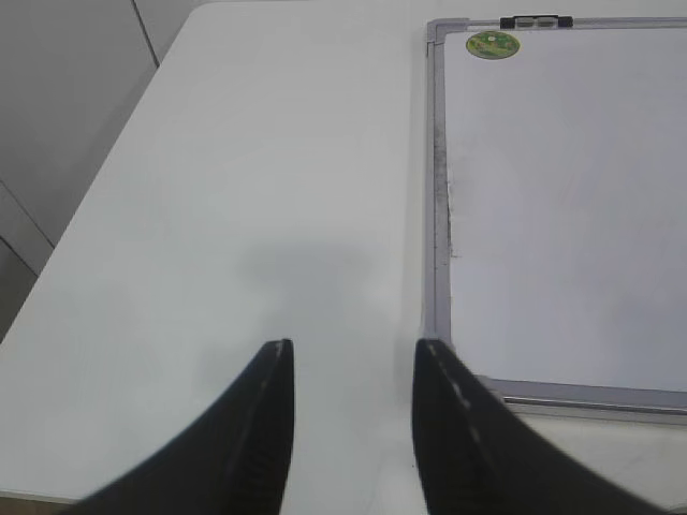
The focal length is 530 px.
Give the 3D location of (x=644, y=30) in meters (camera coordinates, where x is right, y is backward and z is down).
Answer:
(0.324, -0.574, -0.226)

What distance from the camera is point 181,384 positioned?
35.3cm

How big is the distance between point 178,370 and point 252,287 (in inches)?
3.12

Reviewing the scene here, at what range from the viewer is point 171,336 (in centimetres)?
37.7

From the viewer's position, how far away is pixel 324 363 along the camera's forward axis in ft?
1.163

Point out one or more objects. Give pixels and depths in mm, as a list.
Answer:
- board (558, 193): 432 mm

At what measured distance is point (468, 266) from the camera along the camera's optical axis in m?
0.393

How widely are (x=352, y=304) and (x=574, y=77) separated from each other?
0.339 metres

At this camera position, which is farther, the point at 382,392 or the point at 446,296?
the point at 446,296

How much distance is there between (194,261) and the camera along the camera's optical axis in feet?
1.381

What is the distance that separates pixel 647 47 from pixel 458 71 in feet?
0.646

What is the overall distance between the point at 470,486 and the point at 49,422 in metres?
0.348

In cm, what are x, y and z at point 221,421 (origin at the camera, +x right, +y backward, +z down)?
(-1.9, -8.2, 2.8)

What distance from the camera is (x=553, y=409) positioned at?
1.056 ft

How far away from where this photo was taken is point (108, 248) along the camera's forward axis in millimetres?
437

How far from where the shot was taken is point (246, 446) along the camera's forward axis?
7.6 centimetres

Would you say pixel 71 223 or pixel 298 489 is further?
pixel 71 223

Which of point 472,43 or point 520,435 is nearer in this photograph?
point 520,435
